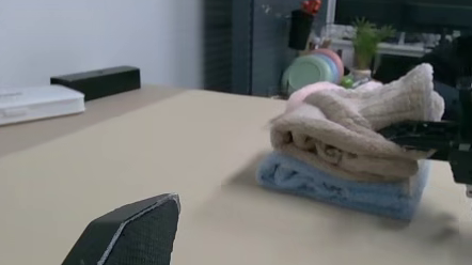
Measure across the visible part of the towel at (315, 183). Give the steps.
True span ≈ 15.7 cm
Opposite edges: (257, 180), (422, 191)
Span in pixels = √((422 − 257)² + (191 − 180)²) = 165 px
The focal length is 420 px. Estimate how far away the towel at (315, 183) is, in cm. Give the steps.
Depth = focal length × true span ÷ span in pixels = 420 × 15.7 ÷ 165 = 40.0 cm
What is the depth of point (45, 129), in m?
0.55
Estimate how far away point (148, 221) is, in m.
0.09
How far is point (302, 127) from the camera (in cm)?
39.0
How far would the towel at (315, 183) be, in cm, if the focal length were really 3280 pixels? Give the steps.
Depth = focal length × true span ÷ span in pixels = 3280 × 15.7 ÷ 165 = 312.1 cm
